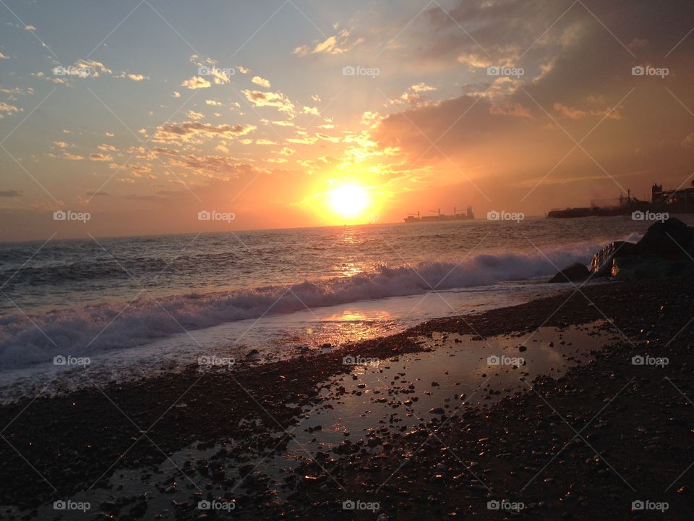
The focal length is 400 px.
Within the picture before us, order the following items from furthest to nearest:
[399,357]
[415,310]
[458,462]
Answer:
[415,310] > [399,357] > [458,462]

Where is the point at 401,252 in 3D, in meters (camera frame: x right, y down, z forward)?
(8.21, -1.25, 59.59)

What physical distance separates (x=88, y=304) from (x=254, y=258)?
2573cm

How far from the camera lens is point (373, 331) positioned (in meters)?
16.6

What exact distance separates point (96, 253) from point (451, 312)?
5426cm

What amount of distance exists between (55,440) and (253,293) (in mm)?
15493

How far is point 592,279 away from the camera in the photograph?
82.7 ft

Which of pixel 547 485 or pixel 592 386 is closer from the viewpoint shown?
pixel 547 485

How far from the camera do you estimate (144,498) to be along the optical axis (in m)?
6.24

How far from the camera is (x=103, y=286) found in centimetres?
3153

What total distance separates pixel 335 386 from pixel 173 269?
1347 inches

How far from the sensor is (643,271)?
23344mm

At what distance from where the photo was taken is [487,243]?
213ft

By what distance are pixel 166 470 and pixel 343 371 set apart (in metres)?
5.56

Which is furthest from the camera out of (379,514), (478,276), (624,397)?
(478,276)

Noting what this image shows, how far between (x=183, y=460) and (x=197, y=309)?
14544 mm

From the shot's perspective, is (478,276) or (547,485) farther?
(478,276)

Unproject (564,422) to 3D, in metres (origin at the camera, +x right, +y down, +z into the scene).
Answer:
(4.10, 3.04, 7.44)

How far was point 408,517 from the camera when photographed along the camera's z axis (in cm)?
534

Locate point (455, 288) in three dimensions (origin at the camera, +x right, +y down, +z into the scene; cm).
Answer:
(781, 201, 2862)

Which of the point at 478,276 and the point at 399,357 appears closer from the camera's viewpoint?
the point at 399,357

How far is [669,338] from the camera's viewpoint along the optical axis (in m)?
11.6

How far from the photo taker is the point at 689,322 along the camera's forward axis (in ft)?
42.1
